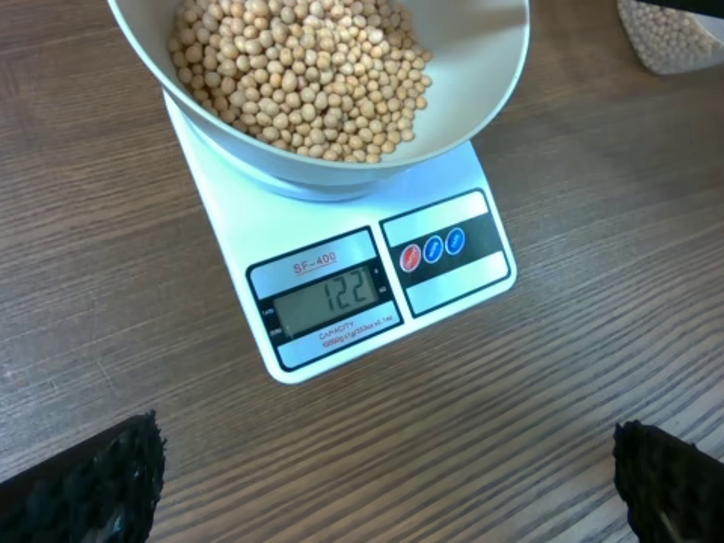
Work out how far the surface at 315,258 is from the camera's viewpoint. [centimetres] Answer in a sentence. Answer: The surface at 315,258 has a depth from the camera of 25 centimetres.
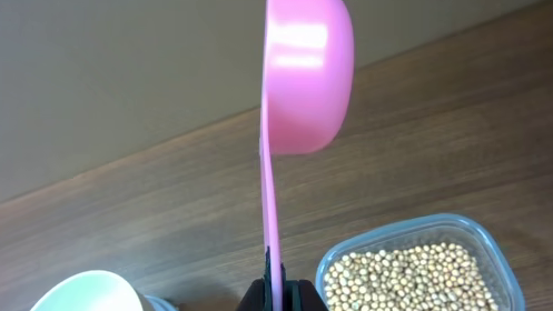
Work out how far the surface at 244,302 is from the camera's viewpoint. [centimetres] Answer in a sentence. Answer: The surface at 244,302 has a depth from the camera of 8 centimetres.
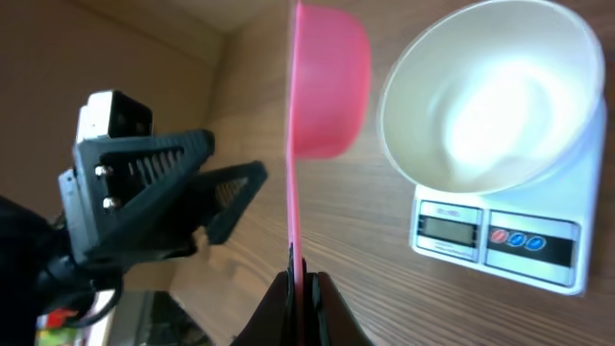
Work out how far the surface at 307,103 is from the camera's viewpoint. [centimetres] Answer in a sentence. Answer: The surface at 307,103 has a depth from the camera of 12 centimetres.
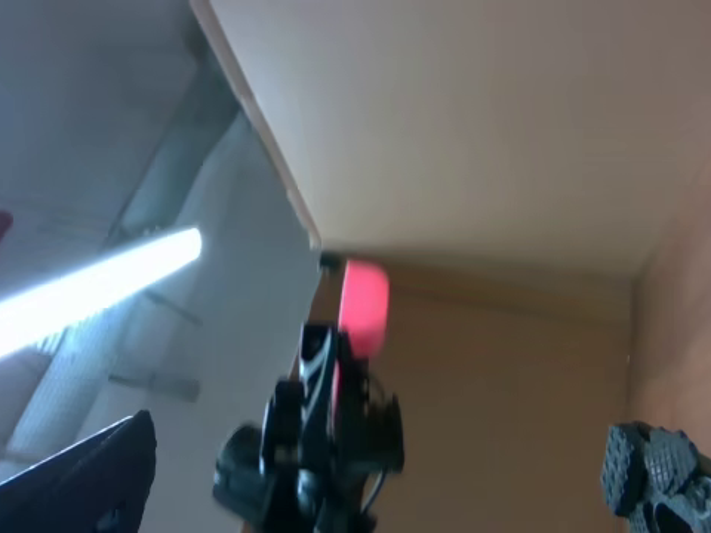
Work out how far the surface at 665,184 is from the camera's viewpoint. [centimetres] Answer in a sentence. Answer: The surface at 665,184 has a depth from the camera of 75 centimetres.
